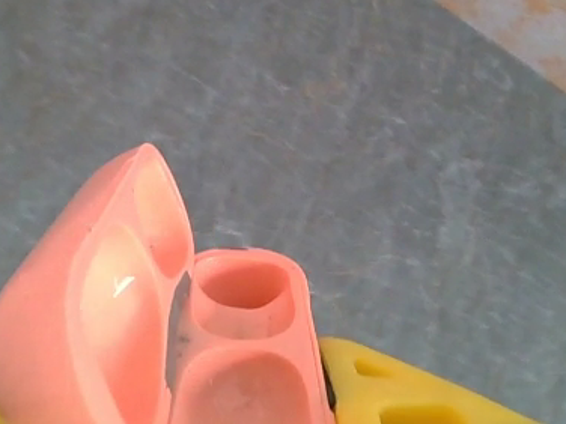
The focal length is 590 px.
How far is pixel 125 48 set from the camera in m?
0.47

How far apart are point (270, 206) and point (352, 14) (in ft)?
0.78

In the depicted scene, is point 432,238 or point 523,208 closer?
point 432,238

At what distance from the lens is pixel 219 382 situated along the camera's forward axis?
0.07 metres

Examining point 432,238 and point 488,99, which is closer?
point 432,238

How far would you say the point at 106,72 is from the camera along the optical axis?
1.476 ft

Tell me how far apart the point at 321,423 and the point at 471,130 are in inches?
19.44

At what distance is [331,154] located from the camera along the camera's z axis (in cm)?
47.1

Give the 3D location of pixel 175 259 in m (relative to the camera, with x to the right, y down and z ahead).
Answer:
(-0.017, 0.007, 0.094)

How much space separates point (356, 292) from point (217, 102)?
0.18 metres

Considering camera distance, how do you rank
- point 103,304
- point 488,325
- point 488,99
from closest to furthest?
point 103,304
point 488,325
point 488,99

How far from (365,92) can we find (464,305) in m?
0.19

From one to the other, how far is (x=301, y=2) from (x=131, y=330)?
1.723 ft

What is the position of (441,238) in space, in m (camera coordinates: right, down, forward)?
(0.118, 0.019, 0.461)

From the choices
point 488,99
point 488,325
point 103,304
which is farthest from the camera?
point 488,99

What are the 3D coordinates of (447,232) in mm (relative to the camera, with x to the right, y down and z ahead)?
(124, 14, 465)

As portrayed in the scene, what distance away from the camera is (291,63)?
507mm

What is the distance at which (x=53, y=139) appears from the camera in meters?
0.41

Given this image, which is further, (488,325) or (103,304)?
(488,325)

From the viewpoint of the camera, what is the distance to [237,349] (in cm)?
7.7

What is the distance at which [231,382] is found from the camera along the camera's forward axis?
0.07m

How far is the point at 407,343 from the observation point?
0.41 metres

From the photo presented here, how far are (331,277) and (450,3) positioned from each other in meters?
0.40
